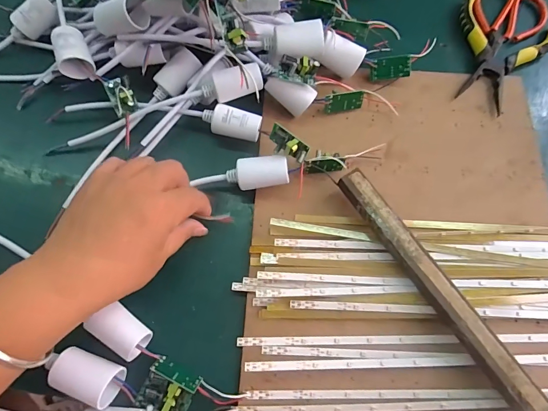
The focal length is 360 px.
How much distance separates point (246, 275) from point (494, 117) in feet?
0.93

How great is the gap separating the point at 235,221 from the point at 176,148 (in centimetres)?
9.2

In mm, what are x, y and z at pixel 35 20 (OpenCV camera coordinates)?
(-231, -179, 349)

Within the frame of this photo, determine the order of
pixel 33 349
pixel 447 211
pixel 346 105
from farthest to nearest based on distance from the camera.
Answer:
pixel 346 105
pixel 447 211
pixel 33 349

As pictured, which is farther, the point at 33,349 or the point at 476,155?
the point at 476,155

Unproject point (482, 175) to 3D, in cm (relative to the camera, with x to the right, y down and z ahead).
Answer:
(19.2, -2.8, 33.1)

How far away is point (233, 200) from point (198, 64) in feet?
0.44

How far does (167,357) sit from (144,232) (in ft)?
0.33

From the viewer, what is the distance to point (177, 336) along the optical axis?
0.28 metres

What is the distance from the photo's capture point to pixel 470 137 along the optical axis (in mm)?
345

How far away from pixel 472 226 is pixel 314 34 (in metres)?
0.21

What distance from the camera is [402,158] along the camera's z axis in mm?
336

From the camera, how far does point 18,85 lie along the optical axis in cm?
35.5

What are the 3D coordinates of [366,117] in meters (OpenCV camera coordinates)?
(0.090, -0.085, 0.351)

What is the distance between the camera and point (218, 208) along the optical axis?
316mm

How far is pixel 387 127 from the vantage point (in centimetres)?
34.7

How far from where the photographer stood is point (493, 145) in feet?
1.13

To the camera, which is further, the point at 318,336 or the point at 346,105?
the point at 346,105

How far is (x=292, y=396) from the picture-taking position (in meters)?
0.26

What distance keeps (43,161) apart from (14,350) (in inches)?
7.43

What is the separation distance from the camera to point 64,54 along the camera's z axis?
312mm

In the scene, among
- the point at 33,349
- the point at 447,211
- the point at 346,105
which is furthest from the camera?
the point at 346,105

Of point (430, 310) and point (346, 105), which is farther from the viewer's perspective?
point (346, 105)
